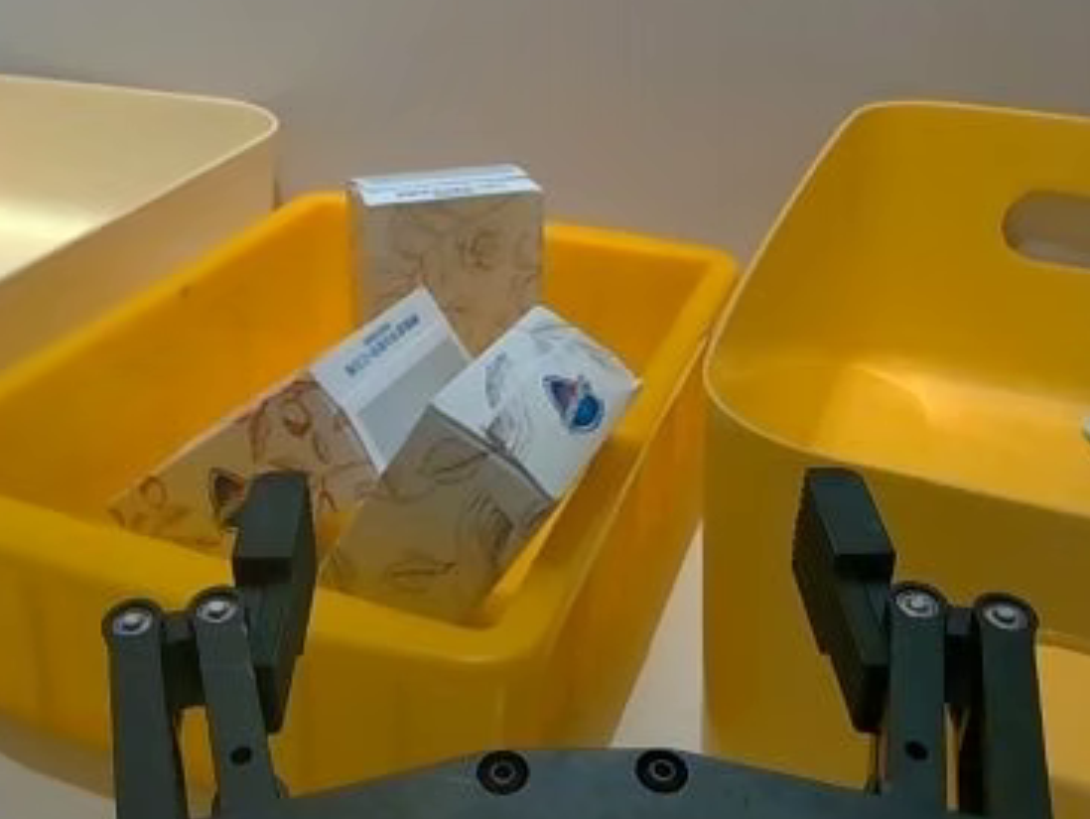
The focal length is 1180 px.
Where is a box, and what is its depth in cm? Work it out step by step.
Pixel: (504, 439)
Opposite edges: (416, 429), (544, 522)
Size in the image = sqrt((544 - 416)^2 + (522 - 429)^2) = 158 px
Actual size ≈ 3.3 cm
Depth = focal length * actual size / size in the image = 1180 * 3.3 / 158 = 24.6 cm
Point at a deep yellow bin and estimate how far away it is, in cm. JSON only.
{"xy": [894, 346], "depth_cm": 48.4}
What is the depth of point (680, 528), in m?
0.38
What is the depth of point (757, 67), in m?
0.48
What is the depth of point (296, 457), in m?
0.30
